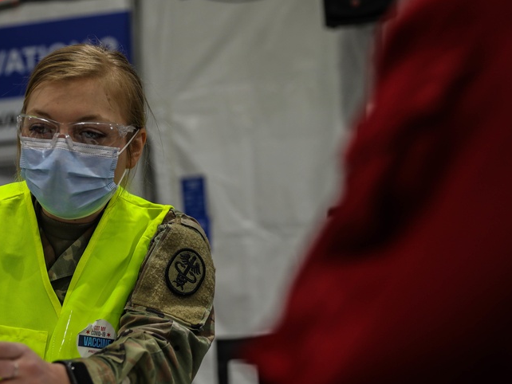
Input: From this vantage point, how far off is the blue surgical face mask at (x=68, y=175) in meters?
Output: It's roughly 1.68 m from the lens.
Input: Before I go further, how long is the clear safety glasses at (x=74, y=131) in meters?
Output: That's around 0.16 m.
